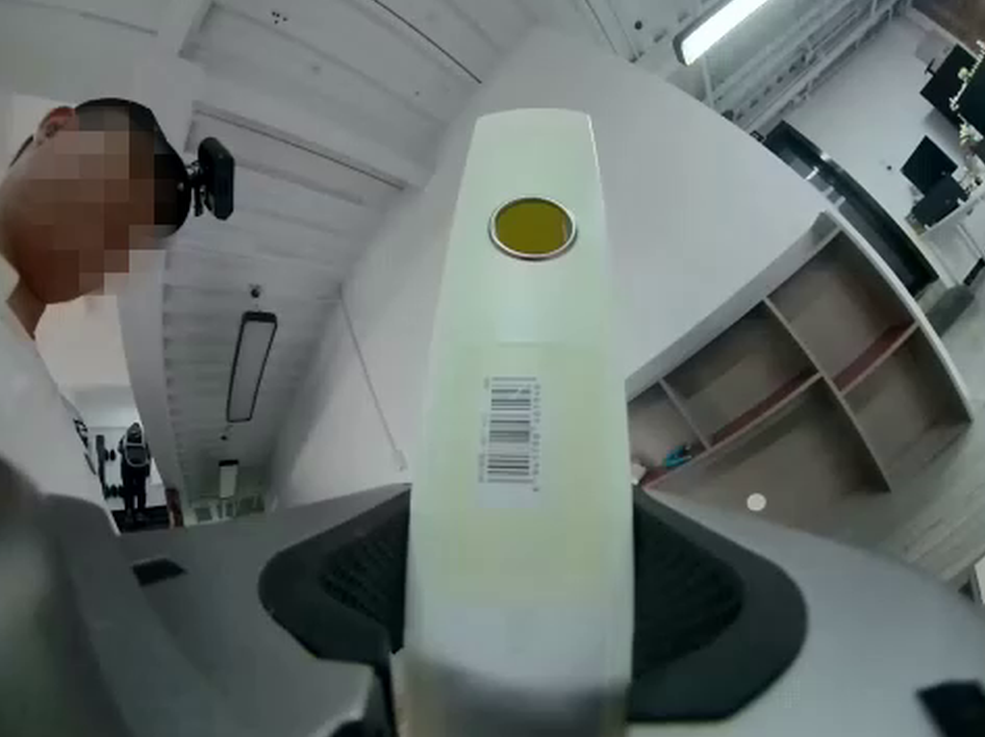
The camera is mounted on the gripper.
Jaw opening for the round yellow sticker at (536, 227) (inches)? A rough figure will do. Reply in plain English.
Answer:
The real-world width of the round yellow sticker at (536, 227) is close to 1 in.
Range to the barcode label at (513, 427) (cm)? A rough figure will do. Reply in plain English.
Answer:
From the viewpoint of this photo, the barcode label at (513, 427) is 8 cm away.
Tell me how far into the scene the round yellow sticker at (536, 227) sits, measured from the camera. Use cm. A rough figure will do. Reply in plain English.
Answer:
Measured from the camera, the round yellow sticker at (536, 227) is 10 cm away.
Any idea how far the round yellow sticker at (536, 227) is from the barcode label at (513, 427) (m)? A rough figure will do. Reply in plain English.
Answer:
The distance from the round yellow sticker at (536, 227) to the barcode label at (513, 427) is 0.06 m.
